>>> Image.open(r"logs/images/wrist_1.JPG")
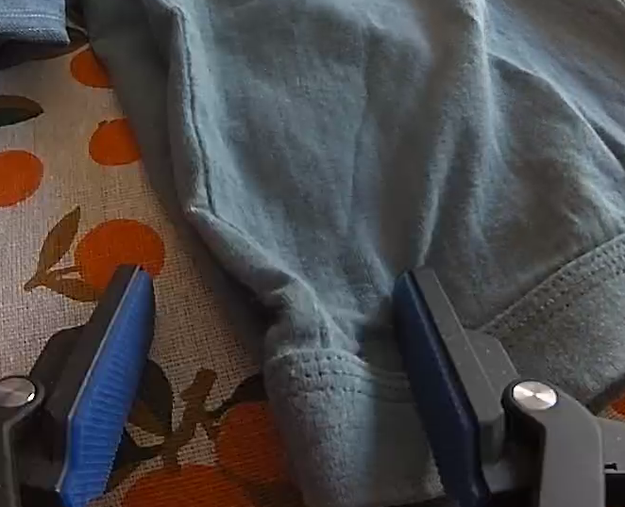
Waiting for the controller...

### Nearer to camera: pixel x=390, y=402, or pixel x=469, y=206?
pixel x=390, y=402

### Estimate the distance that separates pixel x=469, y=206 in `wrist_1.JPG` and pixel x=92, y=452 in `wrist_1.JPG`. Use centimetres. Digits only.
10.3

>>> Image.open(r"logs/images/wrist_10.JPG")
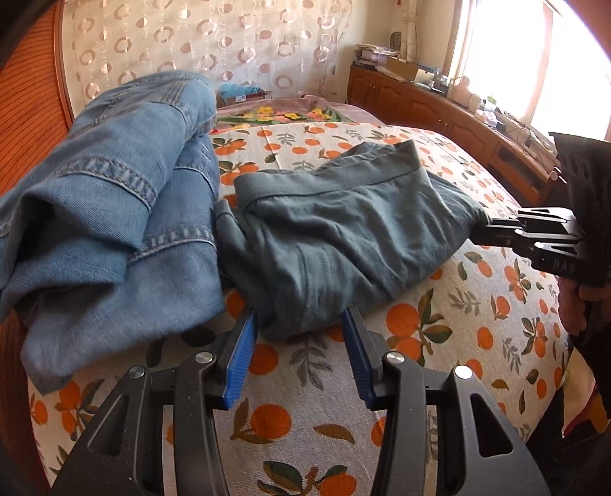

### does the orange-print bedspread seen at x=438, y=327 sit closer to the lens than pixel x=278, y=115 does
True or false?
true

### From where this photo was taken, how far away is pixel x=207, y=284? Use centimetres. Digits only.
10.7

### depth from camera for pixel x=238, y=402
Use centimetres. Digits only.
10.5

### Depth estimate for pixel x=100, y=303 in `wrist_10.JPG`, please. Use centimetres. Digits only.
7.3

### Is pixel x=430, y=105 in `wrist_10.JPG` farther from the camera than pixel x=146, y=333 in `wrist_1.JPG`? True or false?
true

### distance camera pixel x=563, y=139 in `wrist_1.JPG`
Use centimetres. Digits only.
15.1

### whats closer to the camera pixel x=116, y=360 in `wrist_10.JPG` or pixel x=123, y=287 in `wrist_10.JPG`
pixel x=123, y=287 in `wrist_10.JPG`

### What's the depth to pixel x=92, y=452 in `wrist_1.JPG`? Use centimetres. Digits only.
7.9

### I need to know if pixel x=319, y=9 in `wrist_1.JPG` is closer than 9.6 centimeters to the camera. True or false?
false

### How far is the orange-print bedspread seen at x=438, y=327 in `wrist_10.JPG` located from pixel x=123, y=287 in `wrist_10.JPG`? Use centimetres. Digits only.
18.9

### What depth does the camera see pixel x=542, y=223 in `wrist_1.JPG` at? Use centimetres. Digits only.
13.8

